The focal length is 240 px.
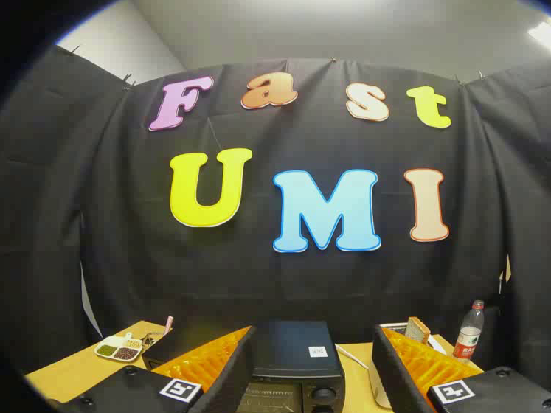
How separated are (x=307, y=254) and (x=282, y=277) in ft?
0.379

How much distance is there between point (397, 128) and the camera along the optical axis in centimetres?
79.2

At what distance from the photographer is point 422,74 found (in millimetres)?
841

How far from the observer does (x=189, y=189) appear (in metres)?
0.792

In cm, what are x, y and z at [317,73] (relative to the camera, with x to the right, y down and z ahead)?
(14.2, -67.2, 86.7)

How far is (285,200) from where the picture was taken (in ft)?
2.492

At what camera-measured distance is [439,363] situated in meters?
0.062

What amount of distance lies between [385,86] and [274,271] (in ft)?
3.225

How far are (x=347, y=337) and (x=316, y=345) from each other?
0.420 meters

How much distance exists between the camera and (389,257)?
0.698 metres

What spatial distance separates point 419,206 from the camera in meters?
0.717

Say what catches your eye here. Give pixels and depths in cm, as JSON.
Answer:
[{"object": "closed toaster oven", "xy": [294, 376], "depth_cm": 24.6}]

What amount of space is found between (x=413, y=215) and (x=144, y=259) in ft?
3.212

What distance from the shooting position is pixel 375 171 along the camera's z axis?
29.93 inches

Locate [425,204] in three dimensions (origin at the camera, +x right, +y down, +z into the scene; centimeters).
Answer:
(51.8, -2.0, 71.5)

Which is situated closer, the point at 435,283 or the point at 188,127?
the point at 435,283

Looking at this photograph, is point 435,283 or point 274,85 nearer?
point 435,283
